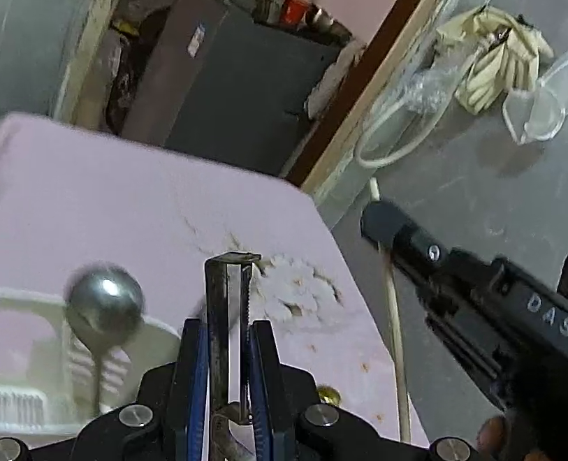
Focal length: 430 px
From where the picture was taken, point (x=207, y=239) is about 51 centimeters away.
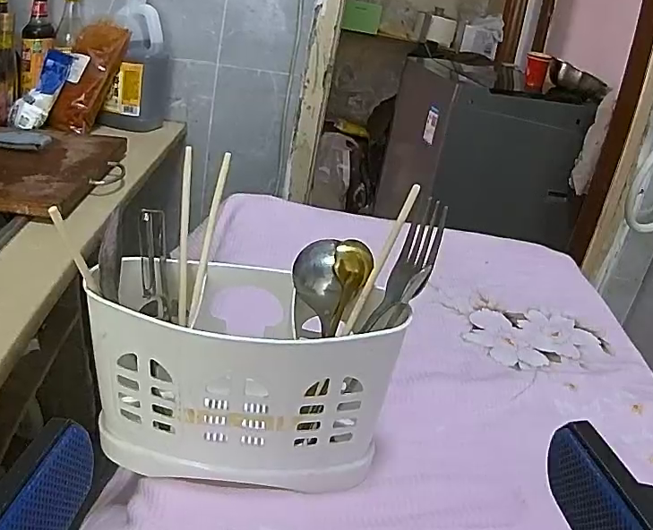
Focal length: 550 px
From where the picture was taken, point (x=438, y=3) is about 208 centimeters away.
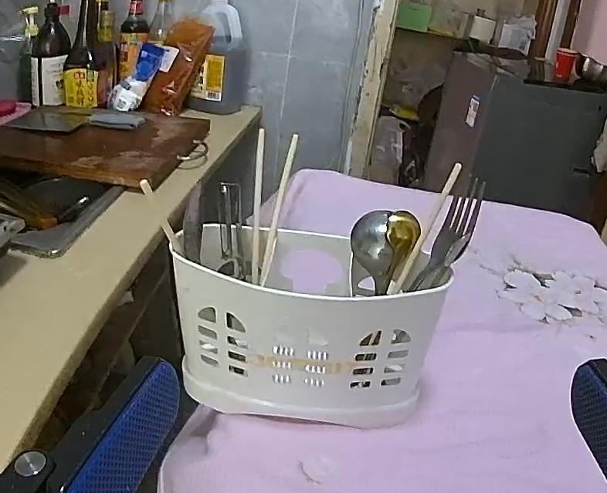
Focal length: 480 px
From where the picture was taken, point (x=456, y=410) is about 36 centimeters away.
